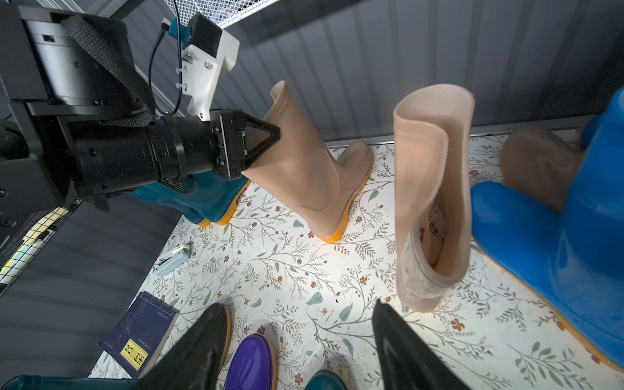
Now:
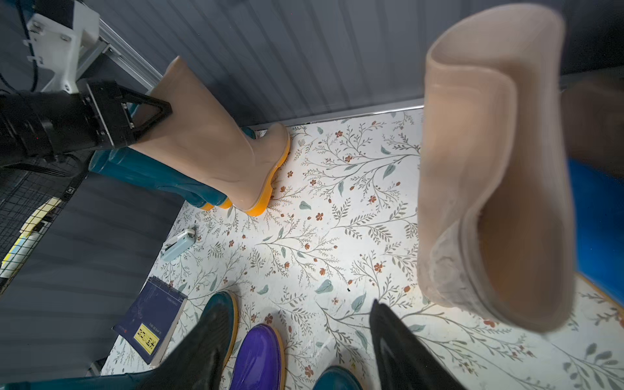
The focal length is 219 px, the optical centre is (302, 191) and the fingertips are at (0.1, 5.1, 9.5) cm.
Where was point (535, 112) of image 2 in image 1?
[458, 154]
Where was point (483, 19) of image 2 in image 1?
[429, 91]
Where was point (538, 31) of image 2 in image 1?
[462, 101]
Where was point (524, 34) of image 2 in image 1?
[454, 102]
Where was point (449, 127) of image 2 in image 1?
[411, 161]
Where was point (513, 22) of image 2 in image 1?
[447, 94]
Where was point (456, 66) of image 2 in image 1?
[412, 120]
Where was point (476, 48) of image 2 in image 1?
[425, 109]
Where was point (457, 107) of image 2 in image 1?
[415, 147]
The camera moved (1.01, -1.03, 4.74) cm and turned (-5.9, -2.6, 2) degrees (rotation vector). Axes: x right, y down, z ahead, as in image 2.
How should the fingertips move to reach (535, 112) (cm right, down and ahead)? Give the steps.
In image 1: (458, 154)
Lens distortion: small
With the camera's turn undone = (458, 154) rotated by (5.9, 2.6, -2) degrees = (476, 123)
Disparity in x = 476 − 535 = -59 px
Pixels from centre = 476 − 302 = 174 px
Depth = (focal length × move right − pixels from centre × move ahead) ÷ disparity = (219 × 1.01 − 174 × 4.74) ÷ (-59) = (221.19 − 824.76) ÷ (-59) = -603.57 ÷ (-59) = 10.2 cm
Right of the camera ≈ 10.9 cm
Down from the camera ≈ -3.4 cm
Offset = (right, down, depth) − fingertips = (10.9, -3.4, 10.2) − (0.1, 5.1, 9.5) = (10.8, -8.5, 0.7) cm
Is that point where the fingertips would close? no
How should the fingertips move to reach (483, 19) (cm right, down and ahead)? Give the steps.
In image 1: (429, 91)
Lens distortion: small
With the camera's turn undone = (429, 91) rotated by (5.9, 2.6, -2) degrees = (446, 54)
Disparity in x = 446 − 483 = -37 px
Pixels from centre = 446 − 302 = 144 px
Depth = (focal length × move right − pixels from centre × move ahead) ÷ disparity = (219 × 1.01 − 144 × 4.74) ÷ (-37) = (221.19 − 682.56) ÷ (-37) = -461.37 ÷ (-37) = 12.5 cm
Right of the camera ≈ 10.4 cm
Down from the camera ≈ -9.1 cm
Offset = (right, down, depth) − fingertips = (10.4, -9.1, 12.5) − (0.1, 5.1, 9.5) = (10.3, -14.2, 3.0) cm
Is that point where the fingertips would close? no
